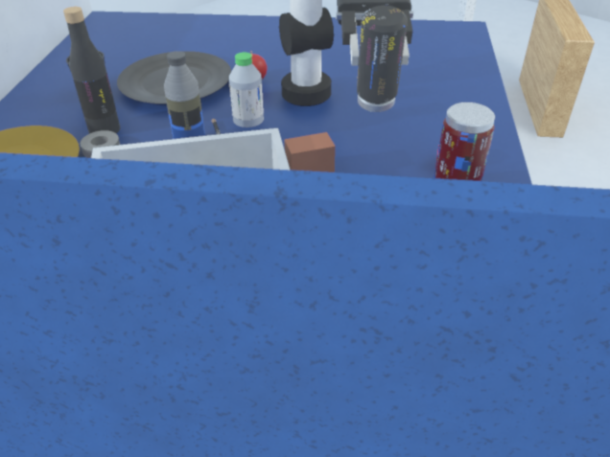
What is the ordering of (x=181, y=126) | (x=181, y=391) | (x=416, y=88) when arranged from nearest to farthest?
(x=181, y=391) → (x=181, y=126) → (x=416, y=88)

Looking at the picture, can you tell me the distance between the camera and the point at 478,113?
867 millimetres

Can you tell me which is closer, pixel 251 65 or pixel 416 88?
pixel 251 65

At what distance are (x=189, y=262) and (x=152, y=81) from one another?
3.477 feet

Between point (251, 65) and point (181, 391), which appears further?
point (251, 65)

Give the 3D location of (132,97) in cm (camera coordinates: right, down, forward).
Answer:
(-34.9, -26.7, 117.9)

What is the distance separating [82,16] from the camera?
0.967 meters

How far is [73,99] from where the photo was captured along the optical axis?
1.207 metres

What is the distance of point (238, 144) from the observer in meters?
0.960

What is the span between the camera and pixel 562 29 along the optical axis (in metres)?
2.407

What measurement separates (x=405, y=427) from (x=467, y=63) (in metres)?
1.108

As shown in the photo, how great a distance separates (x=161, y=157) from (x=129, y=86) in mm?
353

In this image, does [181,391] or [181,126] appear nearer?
[181,391]

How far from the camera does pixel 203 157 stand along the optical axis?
0.965 metres

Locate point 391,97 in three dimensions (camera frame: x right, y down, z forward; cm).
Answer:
(12.7, -19.3, 86.3)

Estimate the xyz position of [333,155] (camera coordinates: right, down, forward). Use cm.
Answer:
(4.7, -12.1, 97.6)

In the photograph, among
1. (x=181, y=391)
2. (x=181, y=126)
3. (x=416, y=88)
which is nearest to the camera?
(x=181, y=391)

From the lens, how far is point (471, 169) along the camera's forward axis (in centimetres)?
88.9

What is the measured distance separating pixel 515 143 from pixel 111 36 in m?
0.995

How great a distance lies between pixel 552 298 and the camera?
0.271 m

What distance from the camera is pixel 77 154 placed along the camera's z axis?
3.353 ft

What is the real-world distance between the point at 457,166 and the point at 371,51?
8.72 inches

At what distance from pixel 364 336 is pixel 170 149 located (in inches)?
27.94
